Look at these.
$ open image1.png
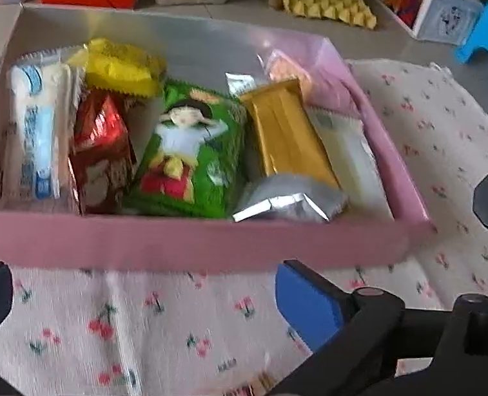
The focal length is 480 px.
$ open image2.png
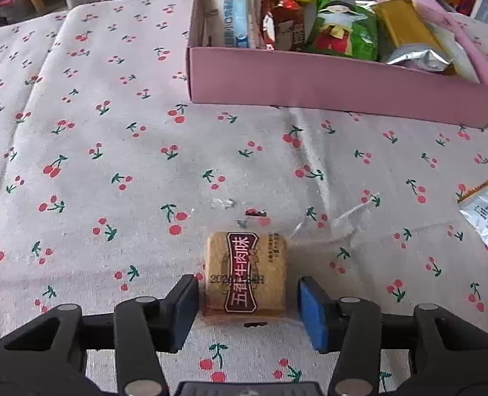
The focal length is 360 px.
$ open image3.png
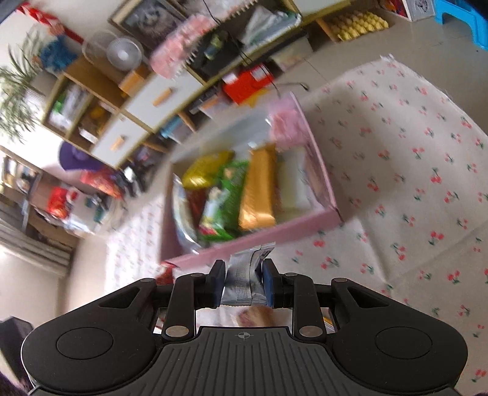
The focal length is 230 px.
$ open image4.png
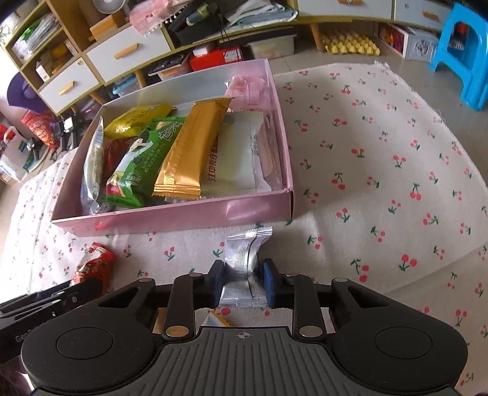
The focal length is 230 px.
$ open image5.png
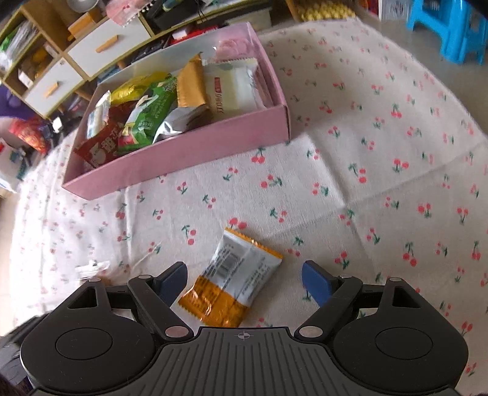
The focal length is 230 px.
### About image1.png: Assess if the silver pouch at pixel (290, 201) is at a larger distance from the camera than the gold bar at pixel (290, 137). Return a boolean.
false

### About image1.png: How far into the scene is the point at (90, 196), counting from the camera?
214 mm

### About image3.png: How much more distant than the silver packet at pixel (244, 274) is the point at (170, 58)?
645 mm

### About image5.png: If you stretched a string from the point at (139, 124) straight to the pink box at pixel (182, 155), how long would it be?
54 mm

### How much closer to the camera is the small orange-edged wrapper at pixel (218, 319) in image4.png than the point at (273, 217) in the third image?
69 mm

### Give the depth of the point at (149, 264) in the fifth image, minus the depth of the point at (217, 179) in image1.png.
-54 mm

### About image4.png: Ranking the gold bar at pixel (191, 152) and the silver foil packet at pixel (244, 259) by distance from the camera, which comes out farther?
the gold bar

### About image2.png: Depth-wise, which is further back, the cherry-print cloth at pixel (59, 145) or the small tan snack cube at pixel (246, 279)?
the cherry-print cloth

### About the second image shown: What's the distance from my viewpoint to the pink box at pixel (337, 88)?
222 mm

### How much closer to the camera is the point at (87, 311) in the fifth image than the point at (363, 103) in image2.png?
179 mm

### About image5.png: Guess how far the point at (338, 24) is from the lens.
255 mm

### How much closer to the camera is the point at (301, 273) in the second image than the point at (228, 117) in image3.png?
868 mm

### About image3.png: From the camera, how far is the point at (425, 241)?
164 mm

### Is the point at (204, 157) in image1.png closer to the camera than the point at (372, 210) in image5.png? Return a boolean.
false

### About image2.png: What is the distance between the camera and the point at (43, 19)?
304 mm

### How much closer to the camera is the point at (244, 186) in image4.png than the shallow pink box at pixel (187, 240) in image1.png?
66 mm

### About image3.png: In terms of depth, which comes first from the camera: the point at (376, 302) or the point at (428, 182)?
the point at (376, 302)

